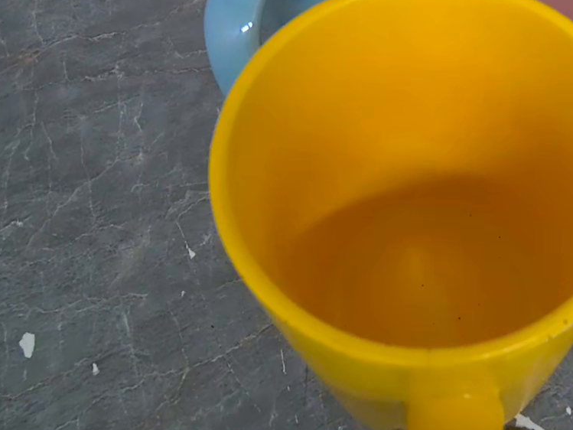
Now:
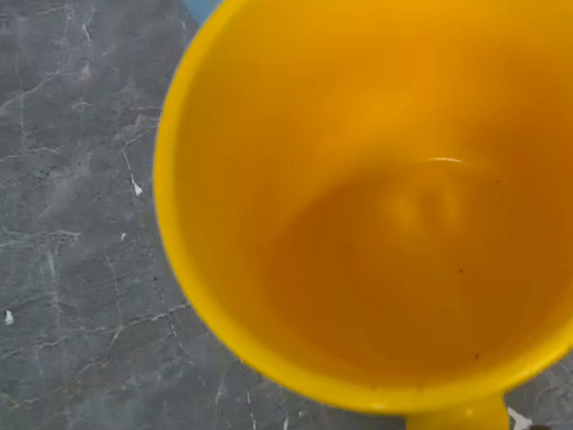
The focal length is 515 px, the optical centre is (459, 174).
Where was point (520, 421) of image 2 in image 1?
[517, 420]
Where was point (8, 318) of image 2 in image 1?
[95, 369]
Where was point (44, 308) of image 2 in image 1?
[123, 359]
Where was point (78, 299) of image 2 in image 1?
[150, 349]
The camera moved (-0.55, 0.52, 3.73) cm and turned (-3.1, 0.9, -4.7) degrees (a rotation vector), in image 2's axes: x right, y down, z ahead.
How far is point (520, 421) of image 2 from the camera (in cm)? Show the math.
In image 1: (517, 420)
Lens distortion: small, but non-square pixels can throw off triangulation
Depth: about 15.5 cm
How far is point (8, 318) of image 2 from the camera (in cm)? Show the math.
In image 1: (95, 369)
Lens distortion: small, but non-square pixels can throw off triangulation
Depth: about 17.1 cm
